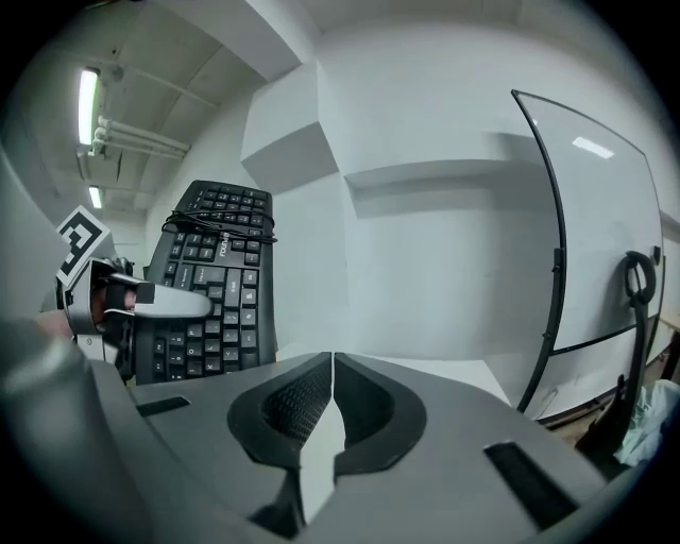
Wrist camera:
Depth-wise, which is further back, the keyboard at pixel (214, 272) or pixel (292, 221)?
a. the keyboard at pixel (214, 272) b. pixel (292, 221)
b. pixel (292, 221)

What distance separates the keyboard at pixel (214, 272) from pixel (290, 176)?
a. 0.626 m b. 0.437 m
a. 0.626 m

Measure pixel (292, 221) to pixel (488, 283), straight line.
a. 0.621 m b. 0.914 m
b. 0.914 m

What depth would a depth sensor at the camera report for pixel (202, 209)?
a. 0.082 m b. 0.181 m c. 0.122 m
b. 0.181 m

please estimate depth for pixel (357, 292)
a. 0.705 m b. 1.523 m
a. 0.705 m

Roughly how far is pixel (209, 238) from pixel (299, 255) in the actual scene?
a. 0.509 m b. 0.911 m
a. 0.509 m

